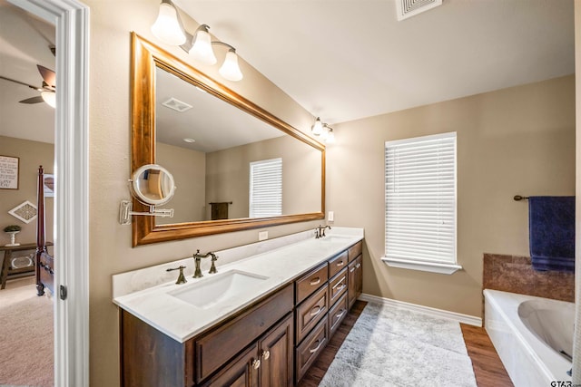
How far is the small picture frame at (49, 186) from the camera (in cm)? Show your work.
Opposite edges: (48, 173), (49, 197)
Physical size ≈ 38.0 cm
Size in pixels = sqrt((49 - 48)^2 + (197 - 173)^2) = 24 px
Focal length ≈ 210 px
Depth = focal length * physical size / size in pixels = 210 * 38.0 / 24 = 332.5 cm
